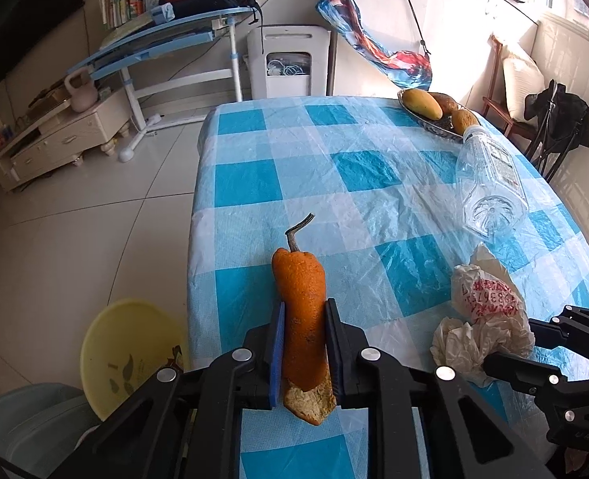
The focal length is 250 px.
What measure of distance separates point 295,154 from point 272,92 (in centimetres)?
100.6

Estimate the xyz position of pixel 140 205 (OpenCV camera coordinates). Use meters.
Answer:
(-0.569, -0.127, 0.791)

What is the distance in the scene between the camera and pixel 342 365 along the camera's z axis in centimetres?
7.4

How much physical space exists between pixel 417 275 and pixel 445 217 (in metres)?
0.07

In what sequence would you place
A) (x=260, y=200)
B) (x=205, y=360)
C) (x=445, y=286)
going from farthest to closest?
1. (x=260, y=200)
2. (x=445, y=286)
3. (x=205, y=360)

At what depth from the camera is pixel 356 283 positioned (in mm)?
153

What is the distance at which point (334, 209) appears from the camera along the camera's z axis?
0.624 ft

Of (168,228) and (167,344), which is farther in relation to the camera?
(168,228)

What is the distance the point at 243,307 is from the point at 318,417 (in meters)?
0.08

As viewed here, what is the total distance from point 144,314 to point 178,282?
0.28m

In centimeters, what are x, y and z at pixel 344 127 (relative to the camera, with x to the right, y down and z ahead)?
(5.7, -13.0, 26.5)

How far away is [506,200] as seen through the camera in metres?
0.14

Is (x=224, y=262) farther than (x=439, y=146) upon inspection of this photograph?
No

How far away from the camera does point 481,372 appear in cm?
9.3

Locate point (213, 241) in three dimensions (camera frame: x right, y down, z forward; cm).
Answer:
(-5.7, 0.1, 16.9)

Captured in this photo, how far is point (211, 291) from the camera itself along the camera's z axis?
0.15 m

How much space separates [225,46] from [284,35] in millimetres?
374

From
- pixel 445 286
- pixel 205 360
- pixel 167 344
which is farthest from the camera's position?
pixel 167 344

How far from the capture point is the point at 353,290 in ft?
0.49

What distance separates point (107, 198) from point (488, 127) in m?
1.26

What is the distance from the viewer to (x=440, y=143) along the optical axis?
26.2cm

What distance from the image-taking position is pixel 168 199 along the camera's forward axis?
0.80m

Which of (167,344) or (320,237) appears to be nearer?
(320,237)
